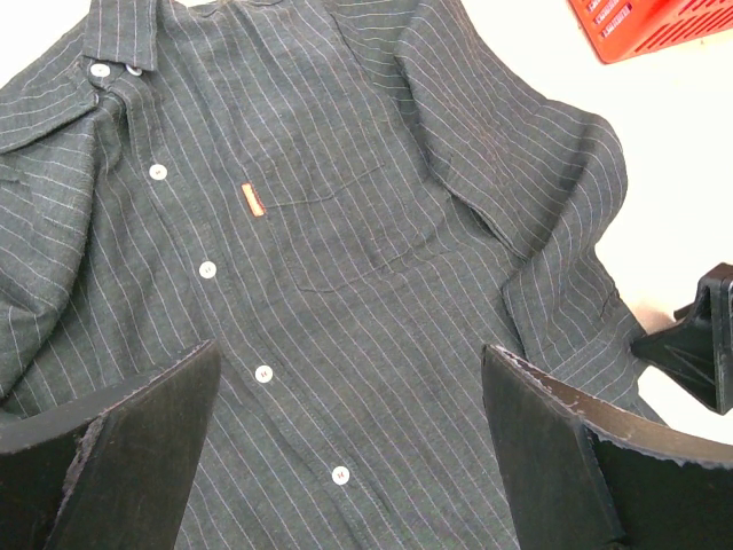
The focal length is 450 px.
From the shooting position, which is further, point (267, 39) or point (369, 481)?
point (267, 39)

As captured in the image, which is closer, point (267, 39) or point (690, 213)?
point (267, 39)

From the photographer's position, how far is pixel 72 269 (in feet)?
0.927

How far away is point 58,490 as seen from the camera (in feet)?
0.232

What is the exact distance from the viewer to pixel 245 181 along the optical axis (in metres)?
0.335

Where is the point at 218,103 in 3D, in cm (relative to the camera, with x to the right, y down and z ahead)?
(-11.9, -13.3, 33.8)

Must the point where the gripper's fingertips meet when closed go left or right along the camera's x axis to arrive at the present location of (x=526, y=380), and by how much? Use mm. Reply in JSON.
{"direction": "right", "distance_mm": 45}

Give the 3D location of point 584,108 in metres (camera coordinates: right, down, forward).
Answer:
(0.192, -0.155, 0.402)

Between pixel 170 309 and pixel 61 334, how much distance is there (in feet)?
0.228

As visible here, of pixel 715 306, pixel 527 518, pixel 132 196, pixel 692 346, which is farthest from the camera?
pixel 132 196

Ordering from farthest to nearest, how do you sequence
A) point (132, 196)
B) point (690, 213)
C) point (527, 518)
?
point (690, 213)
point (132, 196)
point (527, 518)

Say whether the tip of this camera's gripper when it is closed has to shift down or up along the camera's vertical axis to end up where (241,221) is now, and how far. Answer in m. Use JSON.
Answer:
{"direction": "up", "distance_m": 0.067}

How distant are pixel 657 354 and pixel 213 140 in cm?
36.6

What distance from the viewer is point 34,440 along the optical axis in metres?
0.070

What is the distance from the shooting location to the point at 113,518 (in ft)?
0.282

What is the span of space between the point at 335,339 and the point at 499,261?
0.474ft

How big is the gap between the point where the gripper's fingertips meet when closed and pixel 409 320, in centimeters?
19.0

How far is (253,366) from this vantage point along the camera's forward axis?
31.3cm

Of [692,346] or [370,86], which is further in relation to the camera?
[370,86]

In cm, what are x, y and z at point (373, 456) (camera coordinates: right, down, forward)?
(0.0, 12.3, 30.8)

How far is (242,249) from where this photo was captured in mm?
327

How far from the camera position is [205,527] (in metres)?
0.286

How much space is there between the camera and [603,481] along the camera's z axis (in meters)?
0.071

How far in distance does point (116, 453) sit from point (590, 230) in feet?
1.098

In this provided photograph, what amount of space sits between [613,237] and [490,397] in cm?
30.4

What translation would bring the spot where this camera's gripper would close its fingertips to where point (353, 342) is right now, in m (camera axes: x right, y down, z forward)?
(-0.007, 0.022, 0.177)

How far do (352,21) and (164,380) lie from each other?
1.216 ft
